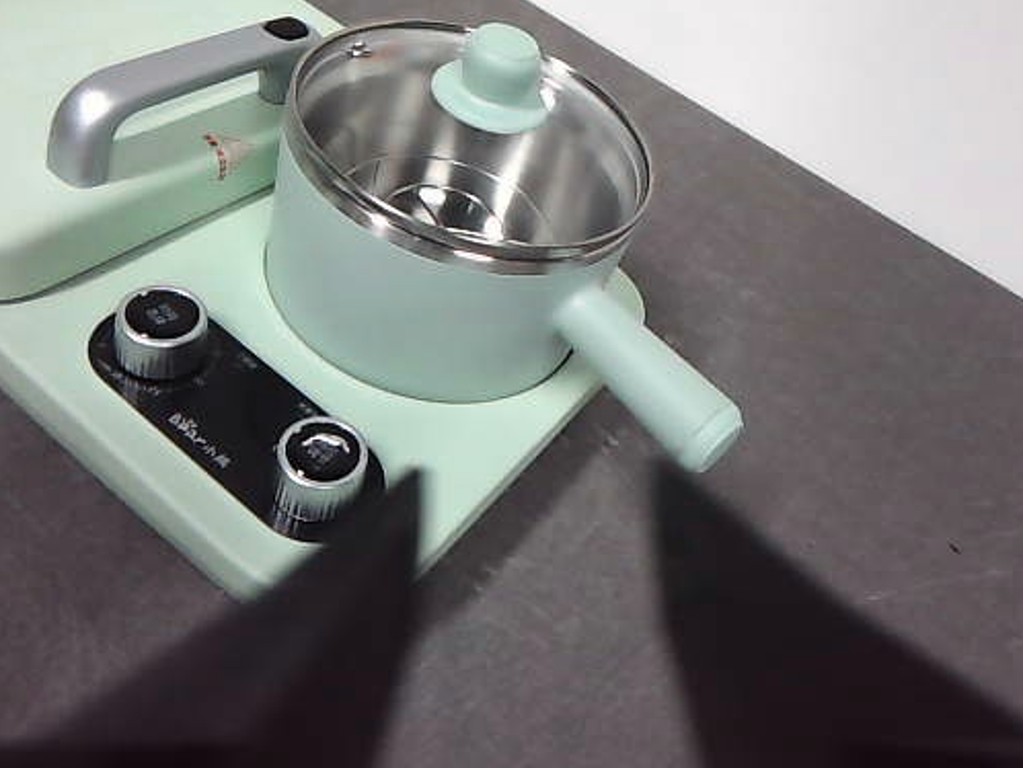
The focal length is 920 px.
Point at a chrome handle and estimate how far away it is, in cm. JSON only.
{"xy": [116, 91], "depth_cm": 36.4}
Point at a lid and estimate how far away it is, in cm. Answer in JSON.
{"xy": [448, 136], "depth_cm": 39.2}
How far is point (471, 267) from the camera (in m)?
0.343
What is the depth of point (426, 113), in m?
0.417
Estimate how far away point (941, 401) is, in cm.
59.0
